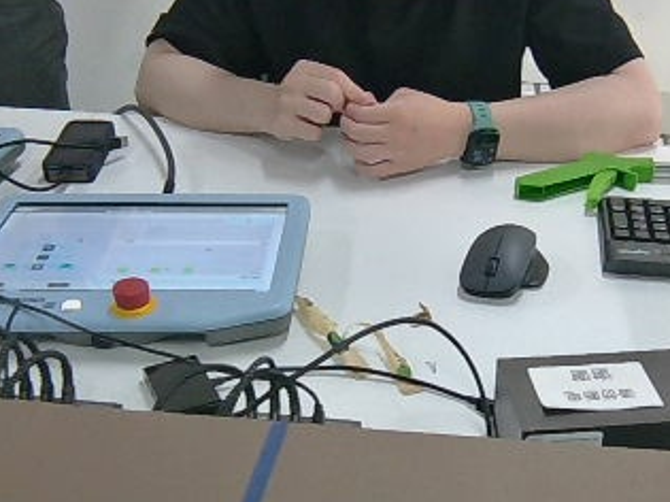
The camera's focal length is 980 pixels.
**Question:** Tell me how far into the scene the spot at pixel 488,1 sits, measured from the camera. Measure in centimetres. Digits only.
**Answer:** 116.2

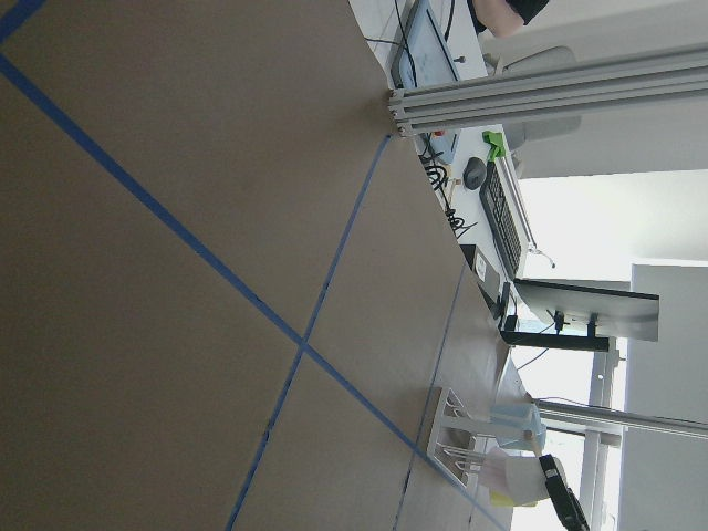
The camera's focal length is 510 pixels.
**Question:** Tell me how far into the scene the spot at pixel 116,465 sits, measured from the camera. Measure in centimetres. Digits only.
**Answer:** 39.9

